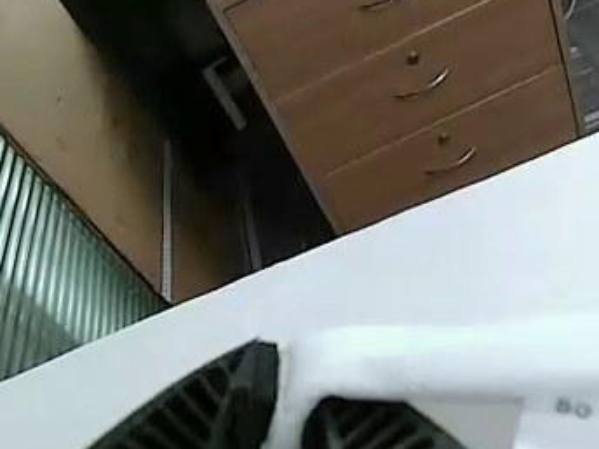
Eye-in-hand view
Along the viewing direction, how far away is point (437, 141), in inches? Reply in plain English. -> The camera sees point (437, 141) at a depth of 66.3 in.
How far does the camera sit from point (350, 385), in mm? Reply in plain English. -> Point (350, 385) sits 116 mm from the camera.
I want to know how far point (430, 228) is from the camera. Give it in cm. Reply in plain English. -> Looking through the camera, point (430, 228) is about 60.0 cm away.
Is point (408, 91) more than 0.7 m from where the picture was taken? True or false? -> True
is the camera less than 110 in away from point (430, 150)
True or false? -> True
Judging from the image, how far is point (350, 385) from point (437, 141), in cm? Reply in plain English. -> Point (437, 141) lies at a distance from point (350, 385) of about 160.6 cm.
